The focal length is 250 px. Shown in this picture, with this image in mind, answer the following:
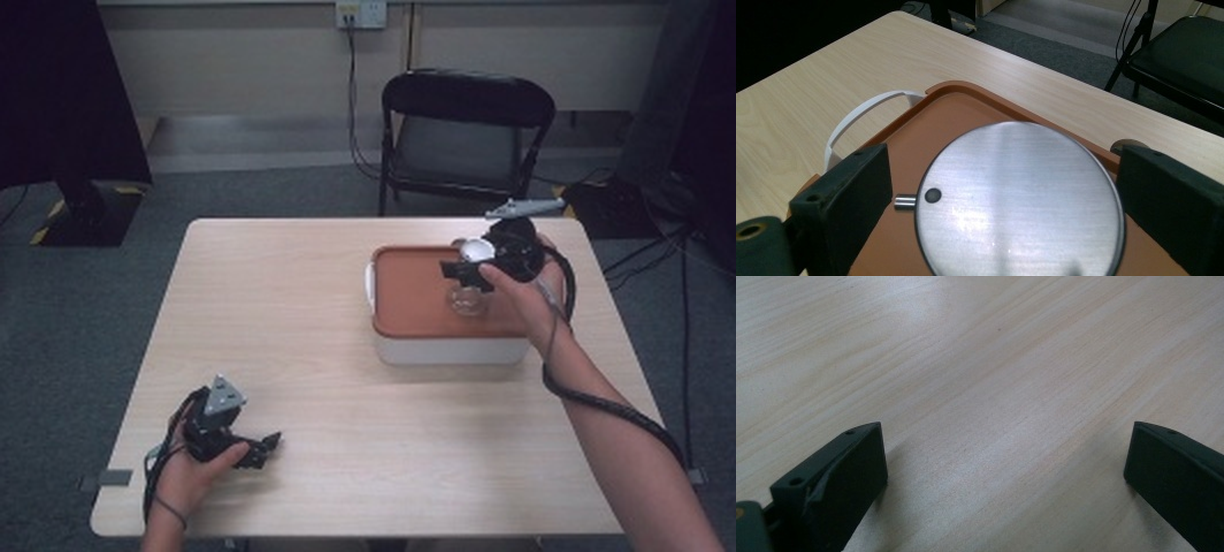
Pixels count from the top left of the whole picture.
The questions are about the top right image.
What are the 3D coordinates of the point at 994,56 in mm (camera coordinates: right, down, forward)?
(25, -139, 429)

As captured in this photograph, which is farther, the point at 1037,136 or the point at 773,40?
the point at 773,40

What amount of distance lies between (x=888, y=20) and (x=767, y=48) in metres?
0.502

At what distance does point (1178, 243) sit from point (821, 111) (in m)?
0.429

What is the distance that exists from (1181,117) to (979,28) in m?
1.321

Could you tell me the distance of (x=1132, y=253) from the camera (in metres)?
0.147

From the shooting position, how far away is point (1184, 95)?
0.682m

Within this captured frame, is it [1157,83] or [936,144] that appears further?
[1157,83]

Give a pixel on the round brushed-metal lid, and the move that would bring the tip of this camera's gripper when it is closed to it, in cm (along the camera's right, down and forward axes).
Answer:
(1021, 201), offset (0.1, 0.9, -5.2)

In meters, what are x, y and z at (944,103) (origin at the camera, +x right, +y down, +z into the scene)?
(-0.032, -0.031, 0.234)

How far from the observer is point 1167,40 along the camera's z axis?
0.806 m

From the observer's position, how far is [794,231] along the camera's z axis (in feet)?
0.187

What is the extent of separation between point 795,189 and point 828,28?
2.728 feet

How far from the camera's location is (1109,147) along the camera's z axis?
0.993ft

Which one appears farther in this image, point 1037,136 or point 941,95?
point 941,95

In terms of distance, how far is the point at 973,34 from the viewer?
174.8cm

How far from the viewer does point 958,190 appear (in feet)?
0.209

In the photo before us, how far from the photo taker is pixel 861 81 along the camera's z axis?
41.1 centimetres
